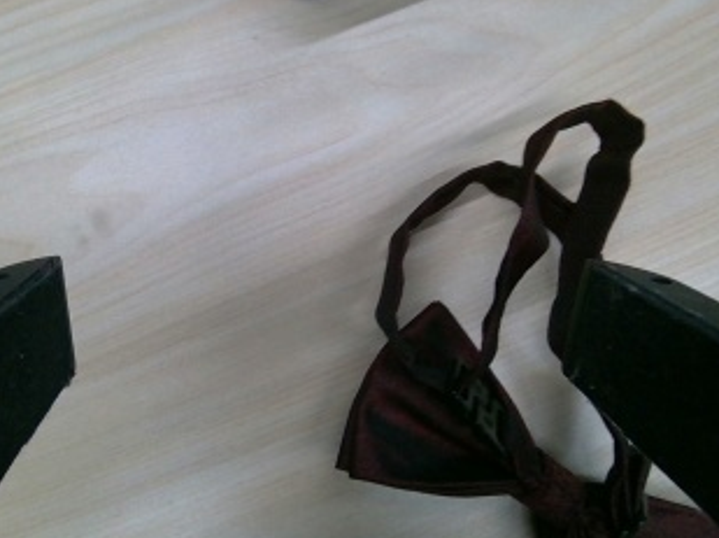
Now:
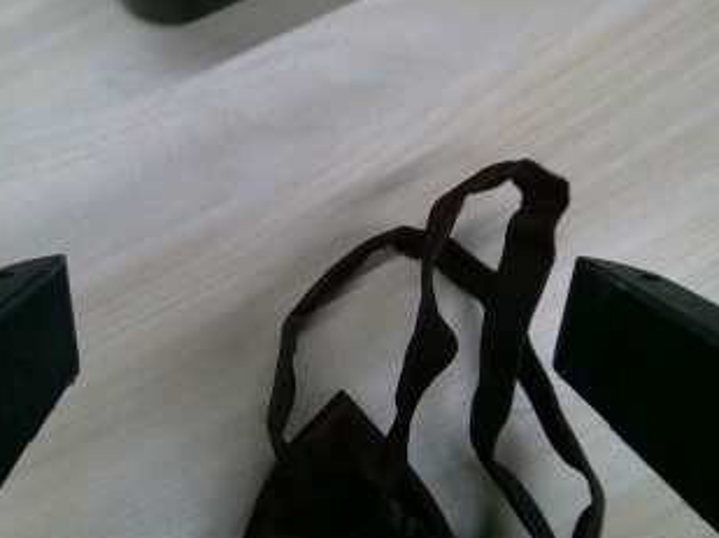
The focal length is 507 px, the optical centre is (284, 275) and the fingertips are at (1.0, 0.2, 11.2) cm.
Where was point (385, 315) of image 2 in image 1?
[473, 242]
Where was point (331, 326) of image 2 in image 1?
[429, 247]
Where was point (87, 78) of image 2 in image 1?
[239, 34]
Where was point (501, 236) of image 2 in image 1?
[578, 183]
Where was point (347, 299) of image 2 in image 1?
[443, 226]
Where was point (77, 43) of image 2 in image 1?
[234, 6]
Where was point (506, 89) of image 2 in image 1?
[585, 63]
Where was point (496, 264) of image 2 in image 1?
[576, 197]
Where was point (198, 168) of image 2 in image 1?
[324, 111]
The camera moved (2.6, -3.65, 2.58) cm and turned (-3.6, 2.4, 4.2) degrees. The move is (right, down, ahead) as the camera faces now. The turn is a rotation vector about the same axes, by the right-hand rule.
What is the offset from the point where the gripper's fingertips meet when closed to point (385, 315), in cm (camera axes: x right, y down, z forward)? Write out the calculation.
Same point in image 1: (473, 242)
Lens distortion: small
Corrected for the turn = (473, 242) rotated by (3.6, -2.4, -4.2) degrees = (446, 198)
Disparity in y = 198 - 315 = -117 px
Pixels from centre = 198 - 275 = -77 px
Depth = (focal length × move down - pixels from centre × move ahead) / disparity = (507 × (-3.65) - (-77) × 2.58) / (-117) = (-1850.55 - (-198.66)) / (-117) = -1651.89 / (-117) = 14.1 cm
Right of the camera = (x - centre x) × depth / focal length = (385 - 284) × 14.1 / 507 = 2.8 cm
Down from the camera = (y - centre y) × depth / focal length = (315 - 275) × 14.1 / 507 = 1.1 cm
From the fingertips = (right, down, depth) - fingertips = (2.8, 1.1, 14.1) - (1.0, 0.2, 11.2) = (1.8, 0.9, 2.9) cm
Between the fingers? no
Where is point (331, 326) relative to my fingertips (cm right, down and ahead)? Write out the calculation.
Same point in image 1: (429, 247)
Lens distortion: small
Corrected for the turn = (429, 247) rotated by (3.6, -2.4, -4.2) degrees = (404, 206)
Disparity in y = 206 - 326 = -120 px
Pixels from centre = 206 - 275 = -69 px
Depth = (focal length × move down - pixels from centre × move ahead) / disparity = (507 × (-3.65) - (-69) × 2.58) / (-120) = (-1850.55 - (-178.02)) / (-120) = -1672.53 / (-120) = 13.9 cm
Right of the camera = (x - centre x) × depth / focal length = (331 - 284) × 13.9 / 507 = 1.3 cm
Down from the camera = (y - centre y) × depth / focal length = (326 - 275) × 13.9 / 507 = 1.4 cm
From the fingertips = (right, down, depth) - fingertips = (1.3, 1.4, 13.9) - (1.0, 0.2, 11.2) = (0.3, 1.2, 2.7) cm
Between the fingers? no
